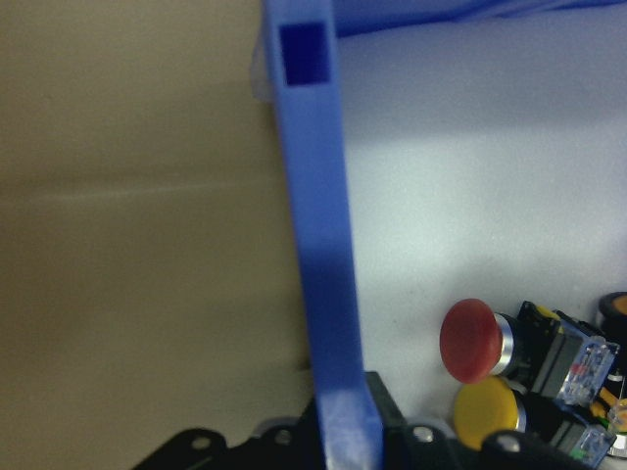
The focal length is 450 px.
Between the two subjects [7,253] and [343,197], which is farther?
[7,253]

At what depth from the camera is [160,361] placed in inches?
10.38

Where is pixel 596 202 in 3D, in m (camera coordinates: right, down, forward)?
(0.152, -0.017, 0.246)

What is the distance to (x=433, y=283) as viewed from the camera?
24.0 cm

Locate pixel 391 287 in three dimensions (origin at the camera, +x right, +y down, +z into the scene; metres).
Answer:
(0.039, 0.028, 0.236)

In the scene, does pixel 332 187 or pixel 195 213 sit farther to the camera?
pixel 195 213

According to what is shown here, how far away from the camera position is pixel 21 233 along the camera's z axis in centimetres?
23.2

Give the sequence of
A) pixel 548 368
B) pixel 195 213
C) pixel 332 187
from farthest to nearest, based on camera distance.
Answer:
pixel 195 213, pixel 548 368, pixel 332 187

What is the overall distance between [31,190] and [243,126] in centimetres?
11.2

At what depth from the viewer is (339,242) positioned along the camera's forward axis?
0.098 metres

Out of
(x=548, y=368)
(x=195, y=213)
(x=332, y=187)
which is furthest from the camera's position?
(x=195, y=213)

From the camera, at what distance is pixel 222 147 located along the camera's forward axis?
0.776ft

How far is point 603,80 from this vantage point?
9.21 inches

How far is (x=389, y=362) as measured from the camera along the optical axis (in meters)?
0.244

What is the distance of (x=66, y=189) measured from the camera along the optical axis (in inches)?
9.16

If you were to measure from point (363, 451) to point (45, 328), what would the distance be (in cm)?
20.7

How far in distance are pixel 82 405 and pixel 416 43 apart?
26.7 cm

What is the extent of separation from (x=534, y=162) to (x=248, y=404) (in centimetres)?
21.2

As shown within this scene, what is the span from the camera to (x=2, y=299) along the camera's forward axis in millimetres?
237

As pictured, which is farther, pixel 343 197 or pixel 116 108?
pixel 116 108

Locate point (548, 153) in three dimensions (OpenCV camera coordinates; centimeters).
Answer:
(12.1, -4.2, 23.6)

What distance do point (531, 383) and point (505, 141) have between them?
0.121 metres

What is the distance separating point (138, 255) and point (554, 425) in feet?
0.755
